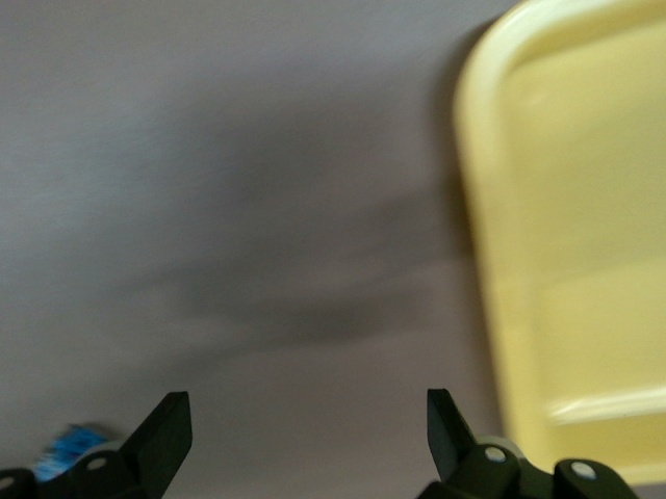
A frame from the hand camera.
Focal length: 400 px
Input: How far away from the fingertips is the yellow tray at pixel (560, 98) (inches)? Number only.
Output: 6.6
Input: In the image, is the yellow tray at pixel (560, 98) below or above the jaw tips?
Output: above
